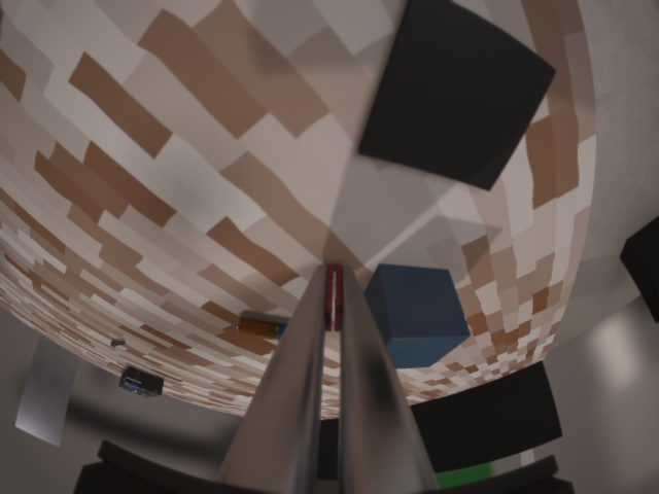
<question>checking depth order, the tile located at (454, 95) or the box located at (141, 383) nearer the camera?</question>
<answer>the tile</answer>
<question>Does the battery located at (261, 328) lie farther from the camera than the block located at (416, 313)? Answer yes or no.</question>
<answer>yes</answer>
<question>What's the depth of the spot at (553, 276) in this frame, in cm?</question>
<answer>~13.8 centimetres</answer>
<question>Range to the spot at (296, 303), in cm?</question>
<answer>~14.1 centimetres</answer>
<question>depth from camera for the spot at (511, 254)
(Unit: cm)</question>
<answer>~11.9 centimetres</answer>
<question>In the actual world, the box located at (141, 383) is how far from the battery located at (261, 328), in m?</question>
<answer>~0.269 metres</answer>
